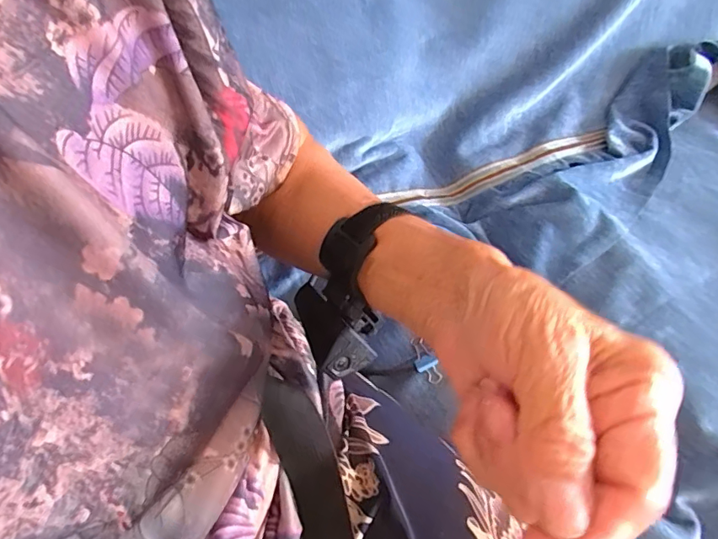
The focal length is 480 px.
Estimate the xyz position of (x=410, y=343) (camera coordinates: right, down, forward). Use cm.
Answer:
(4.6, 6.6, 42.8)

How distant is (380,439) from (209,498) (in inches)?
5.30

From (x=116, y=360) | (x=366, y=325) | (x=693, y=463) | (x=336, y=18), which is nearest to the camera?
(x=116, y=360)

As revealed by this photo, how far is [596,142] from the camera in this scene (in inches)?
22.30

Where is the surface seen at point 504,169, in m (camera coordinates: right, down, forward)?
(0.160, -0.110, 0.531)

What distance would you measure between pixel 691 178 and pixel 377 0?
1.331ft

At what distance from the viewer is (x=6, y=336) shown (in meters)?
0.139

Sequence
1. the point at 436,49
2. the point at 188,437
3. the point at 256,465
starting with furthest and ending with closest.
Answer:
1. the point at 436,49
2. the point at 256,465
3. the point at 188,437

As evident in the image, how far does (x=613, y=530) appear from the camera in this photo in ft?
0.484

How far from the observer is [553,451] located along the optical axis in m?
0.158

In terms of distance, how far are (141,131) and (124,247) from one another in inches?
2.09

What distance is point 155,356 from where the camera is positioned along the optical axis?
175mm

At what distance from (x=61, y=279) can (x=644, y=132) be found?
24.58 inches

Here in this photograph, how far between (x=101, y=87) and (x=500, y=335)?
0.553 feet

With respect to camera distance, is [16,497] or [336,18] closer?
[16,497]

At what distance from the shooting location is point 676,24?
1.948 ft

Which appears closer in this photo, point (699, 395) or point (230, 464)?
point (230, 464)

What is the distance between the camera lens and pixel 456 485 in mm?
322

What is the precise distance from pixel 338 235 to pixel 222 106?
0.340ft

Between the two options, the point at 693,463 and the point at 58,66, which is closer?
the point at 58,66

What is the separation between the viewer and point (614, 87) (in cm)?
60.2

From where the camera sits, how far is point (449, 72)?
1.787 ft

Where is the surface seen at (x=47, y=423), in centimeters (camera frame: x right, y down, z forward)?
(-9.8, 4.8, 15.1)
